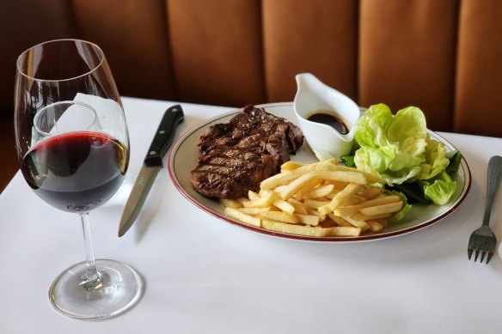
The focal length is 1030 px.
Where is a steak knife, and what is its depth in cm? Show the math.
Location: (151, 167)
Edges: (119, 235), (177, 105)
Size in pixels = sqrt((177 - 119)^2 + (235 - 105)^2) = 142 px
Real size: about 14.8 cm
Depth = focal length * real size / size in pixels = 1030 * 14.8 / 142 = 107.4 cm
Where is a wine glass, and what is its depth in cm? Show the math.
Location: (76, 160)
Edges: (58, 39), (100, 318)
Size in pixels = sqrt((100 - 58)^2 + (318 - 39)^2) = 282 px
Real size: about 23.5 cm
Depth = focal length * real size / size in pixels = 1030 * 23.5 / 282 = 85.8 cm
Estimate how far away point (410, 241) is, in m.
0.960
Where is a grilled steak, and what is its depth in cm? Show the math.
Location: (243, 153)
Edges: (193, 185), (291, 123)
Size in pixels = sqrt((291 - 193)^2 + (185 - 123)^2) = 116 px
Real size: about 11.9 cm
Depth = focal length * real size / size in pixels = 1030 * 11.9 / 116 = 105.7 cm
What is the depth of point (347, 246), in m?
0.955
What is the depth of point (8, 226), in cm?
98.8
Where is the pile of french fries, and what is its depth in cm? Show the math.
Location: (316, 201)
Edges: (222, 203), (400, 201)
Size in pixels = sqrt((400 - 222)^2 + (203 - 201)^2) = 178 px
Real size: about 16.4 cm
Depth = focal length * real size / size in pixels = 1030 * 16.4 / 178 = 94.9 cm
